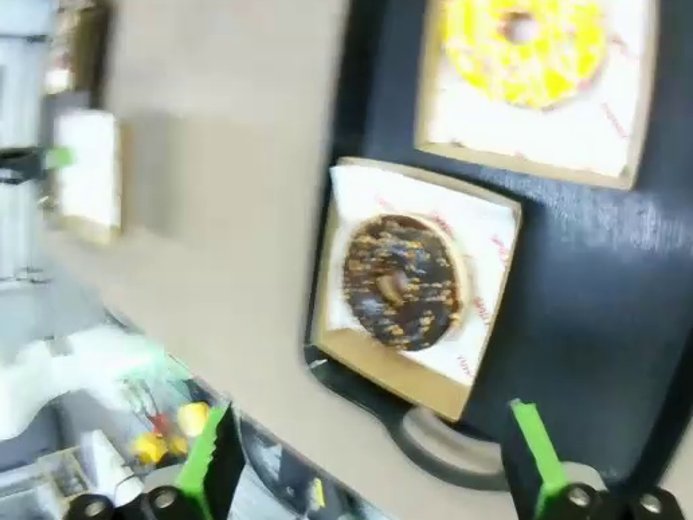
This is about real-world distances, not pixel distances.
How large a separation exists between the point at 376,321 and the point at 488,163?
5.17 inches

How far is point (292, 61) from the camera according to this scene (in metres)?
0.406

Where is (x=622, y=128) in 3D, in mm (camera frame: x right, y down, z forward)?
(154, -76, 237)

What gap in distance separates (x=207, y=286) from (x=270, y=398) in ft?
0.468

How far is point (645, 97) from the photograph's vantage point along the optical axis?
0.712ft

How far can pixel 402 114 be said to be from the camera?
33.8cm

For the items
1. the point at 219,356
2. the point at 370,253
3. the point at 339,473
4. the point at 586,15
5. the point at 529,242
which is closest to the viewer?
the point at 586,15

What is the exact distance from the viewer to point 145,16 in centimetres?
56.2

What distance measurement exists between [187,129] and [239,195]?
12.1cm

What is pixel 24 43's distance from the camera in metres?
3.217

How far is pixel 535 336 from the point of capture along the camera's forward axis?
295 mm

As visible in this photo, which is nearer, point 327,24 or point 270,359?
point 327,24

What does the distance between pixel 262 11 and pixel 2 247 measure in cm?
416.5

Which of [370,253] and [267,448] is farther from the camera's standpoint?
[267,448]

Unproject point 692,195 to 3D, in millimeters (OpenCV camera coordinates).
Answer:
(193, -39, 223)

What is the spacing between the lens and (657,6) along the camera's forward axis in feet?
0.667

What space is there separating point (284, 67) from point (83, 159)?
0.287 meters

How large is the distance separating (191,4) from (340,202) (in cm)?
34.5

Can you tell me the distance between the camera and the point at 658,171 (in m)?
0.235

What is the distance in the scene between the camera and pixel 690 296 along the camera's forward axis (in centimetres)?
22.9

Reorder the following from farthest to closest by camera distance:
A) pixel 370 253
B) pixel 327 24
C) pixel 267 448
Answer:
1. pixel 267 448
2. pixel 327 24
3. pixel 370 253

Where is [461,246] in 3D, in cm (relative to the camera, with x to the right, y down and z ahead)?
(7.0, -0.9, 29.4)

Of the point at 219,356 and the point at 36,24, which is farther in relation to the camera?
the point at 36,24
